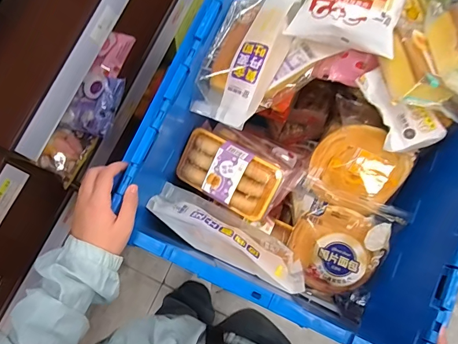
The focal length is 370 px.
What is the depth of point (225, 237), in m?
0.51
